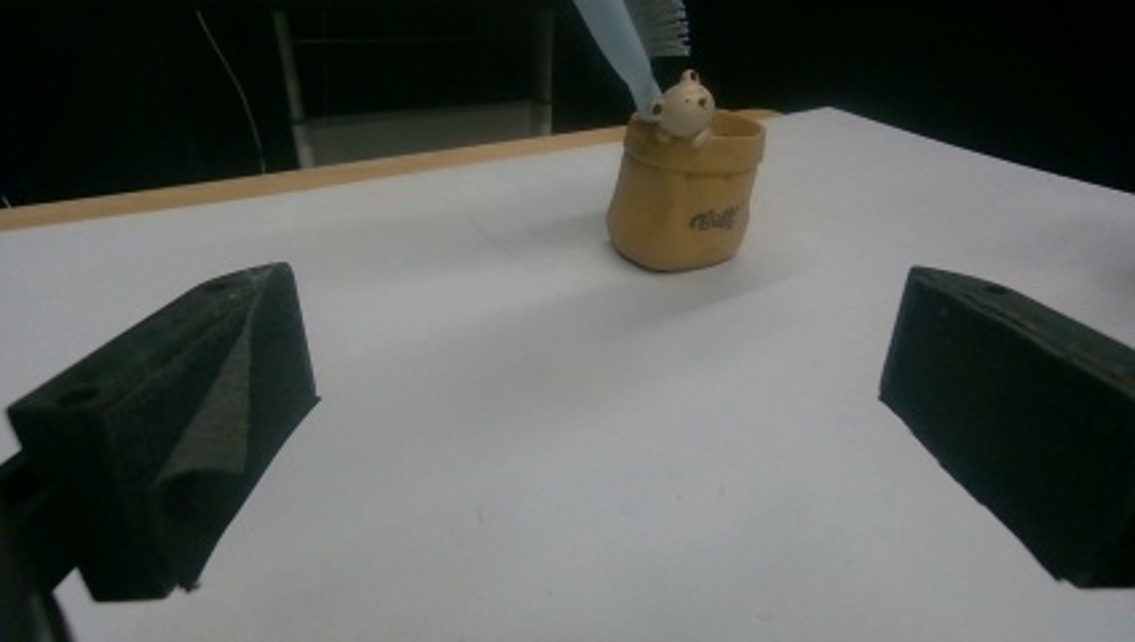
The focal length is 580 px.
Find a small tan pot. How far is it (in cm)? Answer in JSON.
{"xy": [683, 193], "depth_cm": 46.3}
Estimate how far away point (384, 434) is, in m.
0.330
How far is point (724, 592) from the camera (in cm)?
25.7
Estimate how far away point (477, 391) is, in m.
0.372
